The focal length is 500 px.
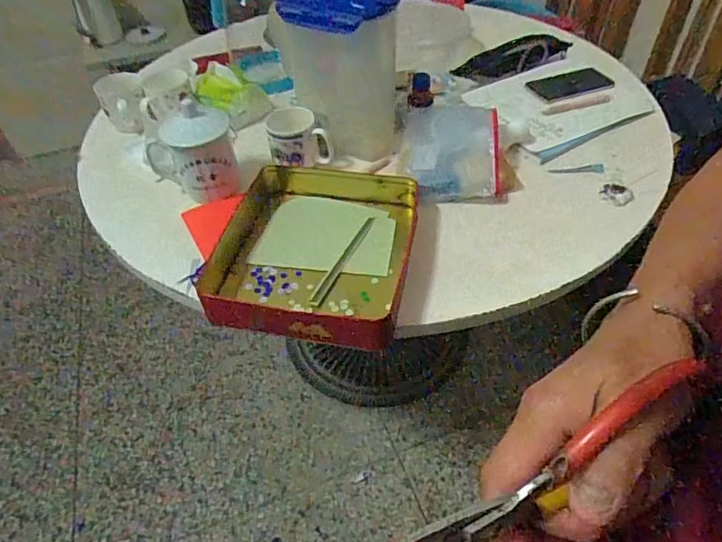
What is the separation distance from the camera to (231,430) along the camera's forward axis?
129.3 cm

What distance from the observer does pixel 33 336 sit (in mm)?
1485

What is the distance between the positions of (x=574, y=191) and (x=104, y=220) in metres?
0.71

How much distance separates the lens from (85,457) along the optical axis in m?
1.24

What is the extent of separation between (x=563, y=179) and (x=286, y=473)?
90.6 cm

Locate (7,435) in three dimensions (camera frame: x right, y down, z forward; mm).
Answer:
(-885, 411, 1261)

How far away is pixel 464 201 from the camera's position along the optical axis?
29.57 inches

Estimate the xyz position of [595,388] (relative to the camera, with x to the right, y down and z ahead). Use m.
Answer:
(0.107, 0.054, 0.231)

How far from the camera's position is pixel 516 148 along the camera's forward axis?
82.5 centimetres

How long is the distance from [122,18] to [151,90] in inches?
47.85

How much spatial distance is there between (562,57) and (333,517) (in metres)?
1.09

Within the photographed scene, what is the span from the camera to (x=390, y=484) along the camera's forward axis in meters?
1.18

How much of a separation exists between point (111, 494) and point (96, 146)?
2.649 ft

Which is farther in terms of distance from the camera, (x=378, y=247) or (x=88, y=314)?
(x=88, y=314)

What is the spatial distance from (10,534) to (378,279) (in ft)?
3.60

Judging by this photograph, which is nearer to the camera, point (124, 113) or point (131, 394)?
point (124, 113)

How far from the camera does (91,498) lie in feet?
3.86

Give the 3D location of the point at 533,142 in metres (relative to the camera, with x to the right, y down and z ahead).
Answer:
(0.287, -0.213, 0.836)

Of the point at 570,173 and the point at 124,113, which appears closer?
the point at 570,173

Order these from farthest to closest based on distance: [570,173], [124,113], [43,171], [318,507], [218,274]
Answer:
1. [43,171]
2. [318,507]
3. [124,113]
4. [570,173]
5. [218,274]

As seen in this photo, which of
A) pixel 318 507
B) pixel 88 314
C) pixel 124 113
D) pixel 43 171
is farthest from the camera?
pixel 43 171

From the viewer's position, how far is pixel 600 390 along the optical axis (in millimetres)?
230

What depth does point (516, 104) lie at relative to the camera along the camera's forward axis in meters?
0.90
